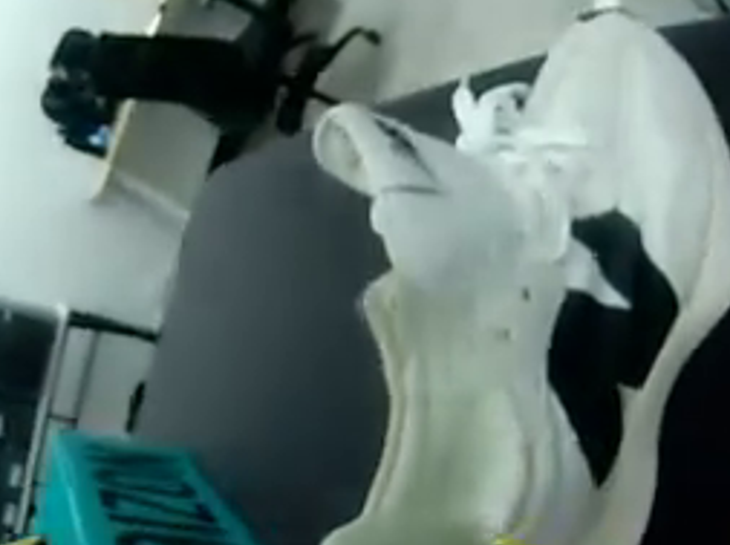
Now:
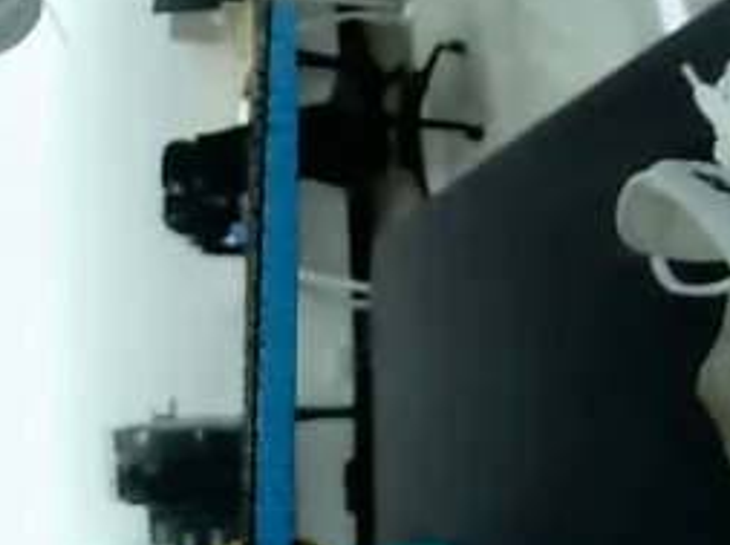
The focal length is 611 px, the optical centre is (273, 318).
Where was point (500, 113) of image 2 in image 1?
hidden
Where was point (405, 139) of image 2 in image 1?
[291, 102]
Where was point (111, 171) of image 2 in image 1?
[10, 41]
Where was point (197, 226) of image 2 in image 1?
[69, 117]
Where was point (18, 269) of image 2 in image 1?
out of view
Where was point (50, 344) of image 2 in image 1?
out of view
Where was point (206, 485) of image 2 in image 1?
[3, 371]
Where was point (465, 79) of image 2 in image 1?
[369, 68]
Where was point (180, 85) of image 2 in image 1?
out of view
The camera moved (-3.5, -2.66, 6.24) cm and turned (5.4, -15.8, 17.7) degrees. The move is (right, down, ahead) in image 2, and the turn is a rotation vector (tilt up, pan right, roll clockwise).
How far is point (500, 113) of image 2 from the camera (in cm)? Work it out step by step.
Match in image 1: hidden, so can't triangulate
Depth by eye ≈ 187.4 cm
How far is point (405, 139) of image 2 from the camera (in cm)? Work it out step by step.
Match in image 1: (291, 102)
Lens distortion: too large to triangulate
Depth by eye ≈ 236.1 cm
